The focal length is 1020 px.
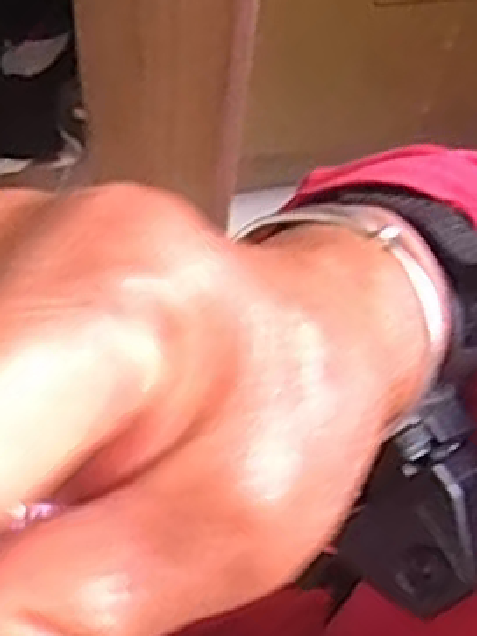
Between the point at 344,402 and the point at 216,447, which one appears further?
the point at 344,402

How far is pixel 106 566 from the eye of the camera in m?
0.14

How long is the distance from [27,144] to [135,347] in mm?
1024

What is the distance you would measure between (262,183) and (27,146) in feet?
0.93

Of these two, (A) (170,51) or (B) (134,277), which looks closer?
(B) (134,277)

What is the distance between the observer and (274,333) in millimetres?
149

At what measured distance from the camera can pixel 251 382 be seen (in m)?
0.14

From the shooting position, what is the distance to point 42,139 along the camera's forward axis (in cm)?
111.5

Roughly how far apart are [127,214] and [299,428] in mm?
42

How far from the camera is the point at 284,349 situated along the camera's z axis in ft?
0.49

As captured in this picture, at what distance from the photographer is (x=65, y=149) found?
1136mm

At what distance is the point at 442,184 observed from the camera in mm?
260

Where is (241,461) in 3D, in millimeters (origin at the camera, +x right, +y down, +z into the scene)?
(0, 20, 139)

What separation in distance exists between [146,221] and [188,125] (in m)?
0.54

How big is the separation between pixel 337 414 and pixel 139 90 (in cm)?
61.8

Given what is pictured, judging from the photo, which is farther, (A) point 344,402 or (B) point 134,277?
(A) point 344,402

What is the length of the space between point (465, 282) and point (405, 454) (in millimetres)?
44

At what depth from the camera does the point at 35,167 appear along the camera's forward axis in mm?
1118

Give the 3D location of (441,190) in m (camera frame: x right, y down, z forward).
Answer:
(0.051, -0.032, 0.259)

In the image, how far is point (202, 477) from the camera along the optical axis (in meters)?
0.14

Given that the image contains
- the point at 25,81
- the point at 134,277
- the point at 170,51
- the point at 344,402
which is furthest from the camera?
the point at 25,81

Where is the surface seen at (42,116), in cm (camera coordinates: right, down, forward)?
(-21.3, -22.0, 109.6)

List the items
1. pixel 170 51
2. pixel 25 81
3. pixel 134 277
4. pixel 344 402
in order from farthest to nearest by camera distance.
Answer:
pixel 25 81 → pixel 170 51 → pixel 344 402 → pixel 134 277
